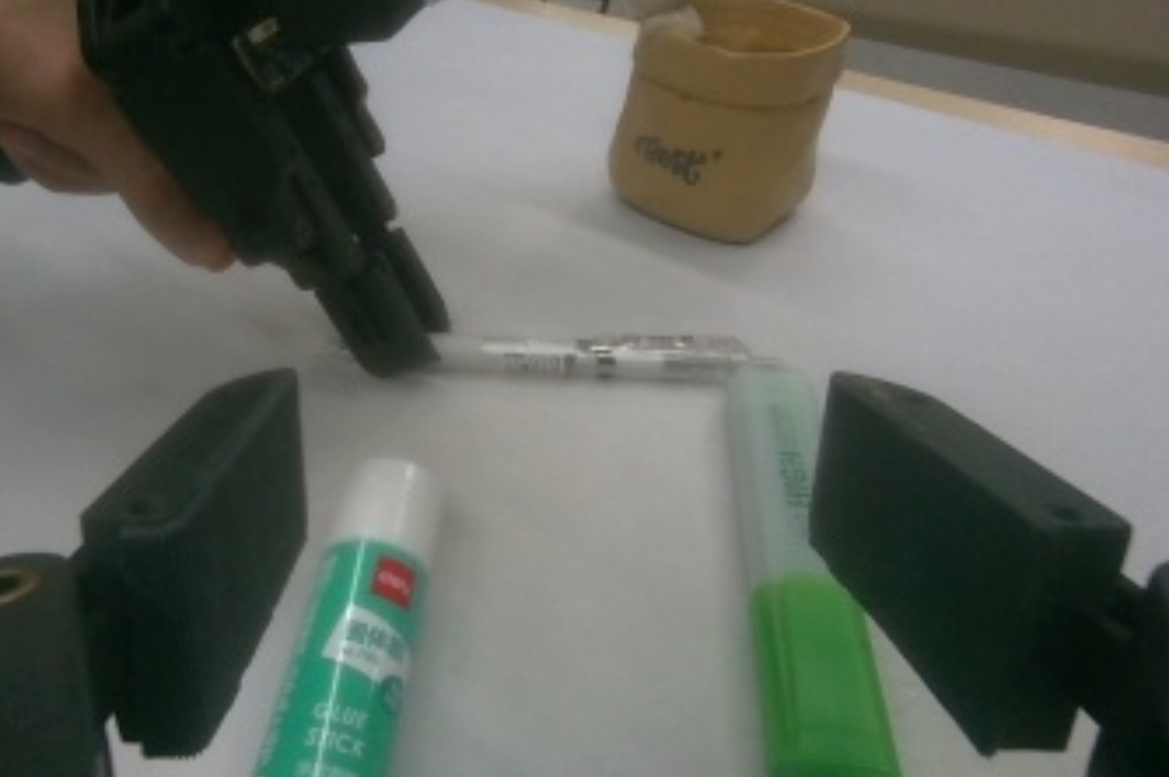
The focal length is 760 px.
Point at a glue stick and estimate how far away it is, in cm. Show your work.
Location: (351, 645)
Edges: (313, 615), (415, 650)
Span in the image = sqrt((415 - 313)**2 + (650 - 615)**2) = 108 px
True span ~ 2.3 cm
Distance from the camera = focal length * true span / span in the image = 760 * 2.3 / 108 = 16.2 cm
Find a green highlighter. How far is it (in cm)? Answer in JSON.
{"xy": [803, 614], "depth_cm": 16.5}
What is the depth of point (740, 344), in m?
0.259
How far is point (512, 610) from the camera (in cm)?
18.5
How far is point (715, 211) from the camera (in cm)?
30.1
